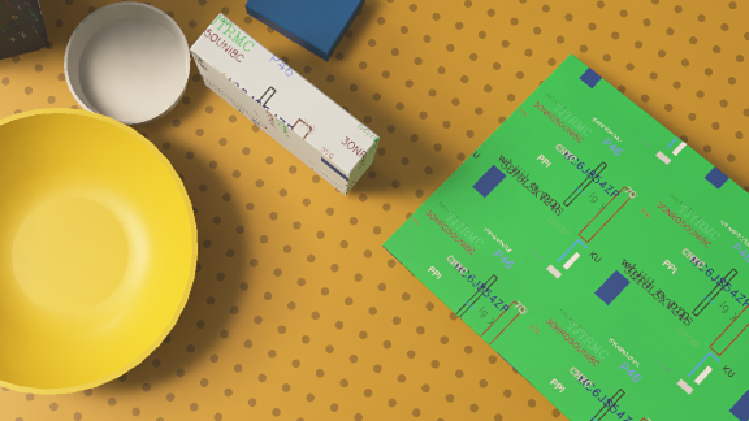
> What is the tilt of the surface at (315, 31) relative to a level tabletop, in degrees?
0 deg
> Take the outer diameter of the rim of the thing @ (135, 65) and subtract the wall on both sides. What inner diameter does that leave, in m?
0.071 m
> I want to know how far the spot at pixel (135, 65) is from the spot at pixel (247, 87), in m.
0.107 m
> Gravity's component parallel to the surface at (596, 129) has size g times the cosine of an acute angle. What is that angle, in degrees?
78 deg
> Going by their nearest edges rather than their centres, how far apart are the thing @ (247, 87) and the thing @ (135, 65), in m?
0.008 m
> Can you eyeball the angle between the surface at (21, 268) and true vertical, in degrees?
90 deg
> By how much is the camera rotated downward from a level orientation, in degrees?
82 deg
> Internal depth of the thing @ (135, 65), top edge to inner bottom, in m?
0.016 m
